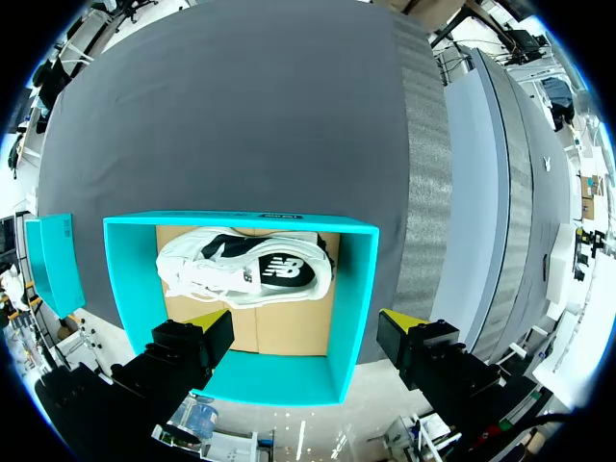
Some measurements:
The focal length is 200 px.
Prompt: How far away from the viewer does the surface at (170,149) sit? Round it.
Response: roughly 30 centimeters

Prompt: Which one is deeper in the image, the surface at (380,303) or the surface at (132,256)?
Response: the surface at (380,303)

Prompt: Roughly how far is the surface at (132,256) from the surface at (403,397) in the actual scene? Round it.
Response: roughly 83 centimeters

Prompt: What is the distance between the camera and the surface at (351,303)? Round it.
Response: roughly 26 centimeters

